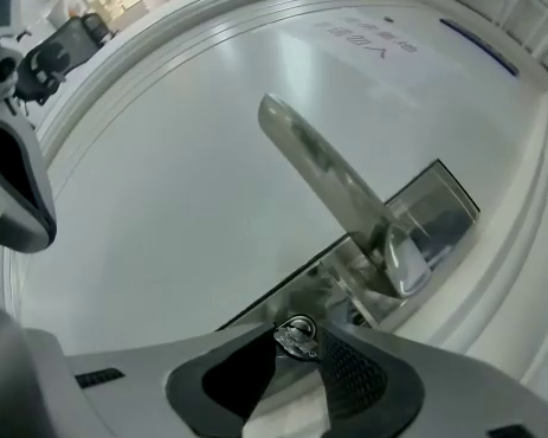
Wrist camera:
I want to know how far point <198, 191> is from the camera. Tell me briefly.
Its depth is about 17.8 centimetres.

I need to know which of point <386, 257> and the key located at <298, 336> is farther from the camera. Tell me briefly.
It's the key located at <298, 336>.

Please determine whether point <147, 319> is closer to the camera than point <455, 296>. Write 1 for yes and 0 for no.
0

